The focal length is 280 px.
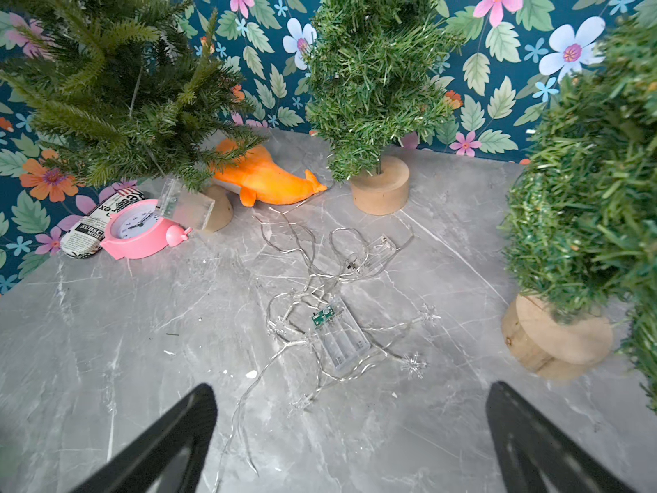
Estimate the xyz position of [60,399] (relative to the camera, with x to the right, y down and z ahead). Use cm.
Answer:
(-33.8, 18.0, 37.6)

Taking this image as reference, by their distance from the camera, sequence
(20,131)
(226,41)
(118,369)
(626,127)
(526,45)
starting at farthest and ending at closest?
(226,41) > (20,131) > (526,45) > (118,369) > (626,127)

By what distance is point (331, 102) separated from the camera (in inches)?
14.58

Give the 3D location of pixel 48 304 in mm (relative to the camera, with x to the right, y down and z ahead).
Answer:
(-450, 87, 476)

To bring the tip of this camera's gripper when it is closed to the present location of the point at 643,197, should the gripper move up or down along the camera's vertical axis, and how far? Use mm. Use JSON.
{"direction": "up", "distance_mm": 70}

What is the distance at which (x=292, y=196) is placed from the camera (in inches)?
20.52

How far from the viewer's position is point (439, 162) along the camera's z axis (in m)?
0.566

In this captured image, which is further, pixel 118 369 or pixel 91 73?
pixel 118 369

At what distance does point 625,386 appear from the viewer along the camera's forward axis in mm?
285

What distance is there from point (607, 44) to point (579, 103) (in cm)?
4.1

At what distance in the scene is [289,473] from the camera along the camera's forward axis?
0.951 feet

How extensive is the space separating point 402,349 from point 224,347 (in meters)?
0.236

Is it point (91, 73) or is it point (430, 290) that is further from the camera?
point (430, 290)

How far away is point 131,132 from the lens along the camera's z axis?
1.070ft

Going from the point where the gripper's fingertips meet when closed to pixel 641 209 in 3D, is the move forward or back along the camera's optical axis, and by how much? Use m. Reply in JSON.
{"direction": "forward", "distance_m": 0.029}

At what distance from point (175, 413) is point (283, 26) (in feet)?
2.234

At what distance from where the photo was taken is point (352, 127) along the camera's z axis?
14.72 inches

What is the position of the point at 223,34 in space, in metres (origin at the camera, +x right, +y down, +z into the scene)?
(-0.241, -0.460, 0.645)

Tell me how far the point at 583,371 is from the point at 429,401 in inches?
6.41

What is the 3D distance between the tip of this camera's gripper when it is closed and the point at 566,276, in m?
0.160

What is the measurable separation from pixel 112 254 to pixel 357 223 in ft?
1.452

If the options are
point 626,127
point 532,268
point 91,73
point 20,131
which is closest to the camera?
point 626,127

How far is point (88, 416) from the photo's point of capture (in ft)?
1.173

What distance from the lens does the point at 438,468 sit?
0.272m

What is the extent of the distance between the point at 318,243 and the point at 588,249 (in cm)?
36.2

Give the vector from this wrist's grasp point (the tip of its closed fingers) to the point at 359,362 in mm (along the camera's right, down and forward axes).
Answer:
(34, 86, 248)

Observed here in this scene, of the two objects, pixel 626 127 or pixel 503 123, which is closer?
pixel 626 127
